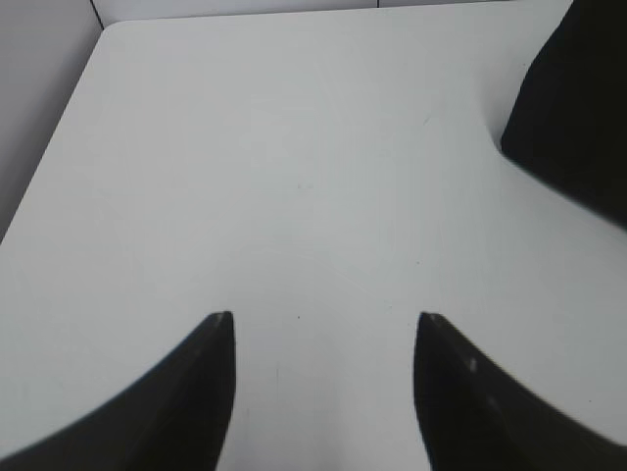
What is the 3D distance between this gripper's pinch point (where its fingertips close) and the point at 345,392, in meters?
0.216

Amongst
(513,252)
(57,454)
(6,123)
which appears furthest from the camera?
(6,123)

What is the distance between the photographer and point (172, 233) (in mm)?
416

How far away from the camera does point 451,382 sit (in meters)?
0.091

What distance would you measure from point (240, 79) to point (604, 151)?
0.382 metres

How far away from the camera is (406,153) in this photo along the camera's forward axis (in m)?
0.470

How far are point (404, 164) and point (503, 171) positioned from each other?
0.297 feet

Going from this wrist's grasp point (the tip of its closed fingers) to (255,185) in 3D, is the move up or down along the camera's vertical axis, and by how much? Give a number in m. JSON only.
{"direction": "up", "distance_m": 0.066}

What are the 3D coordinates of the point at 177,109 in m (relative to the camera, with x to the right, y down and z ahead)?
(-0.153, -0.124, 0.531)

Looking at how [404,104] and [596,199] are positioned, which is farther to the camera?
[404,104]

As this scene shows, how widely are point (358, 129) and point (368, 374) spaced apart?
263 mm

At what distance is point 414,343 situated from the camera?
340mm

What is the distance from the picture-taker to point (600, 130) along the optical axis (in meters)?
0.358

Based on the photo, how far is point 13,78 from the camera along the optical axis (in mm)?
491

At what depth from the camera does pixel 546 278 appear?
1.219ft

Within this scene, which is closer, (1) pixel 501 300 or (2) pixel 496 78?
(1) pixel 501 300

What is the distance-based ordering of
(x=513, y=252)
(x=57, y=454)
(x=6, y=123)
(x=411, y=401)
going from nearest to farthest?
(x=57, y=454) → (x=411, y=401) → (x=513, y=252) → (x=6, y=123)

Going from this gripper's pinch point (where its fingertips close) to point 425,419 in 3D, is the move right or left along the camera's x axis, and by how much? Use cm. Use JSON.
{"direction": "right", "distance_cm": 2.2}

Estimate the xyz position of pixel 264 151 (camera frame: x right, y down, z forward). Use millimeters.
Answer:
(-52, -70, 481)

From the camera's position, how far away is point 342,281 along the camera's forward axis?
0.377 meters

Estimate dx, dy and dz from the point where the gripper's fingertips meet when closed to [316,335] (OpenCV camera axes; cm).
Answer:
(-0.2, 4.9, 22.8)

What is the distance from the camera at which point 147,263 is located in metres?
0.395

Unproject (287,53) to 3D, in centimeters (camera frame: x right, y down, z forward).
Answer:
(-3.6, -20.9, 59.9)

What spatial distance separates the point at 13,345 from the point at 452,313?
32.0cm

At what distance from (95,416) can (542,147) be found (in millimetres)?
421

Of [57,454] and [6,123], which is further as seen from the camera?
[6,123]

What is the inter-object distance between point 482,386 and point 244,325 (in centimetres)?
28.8
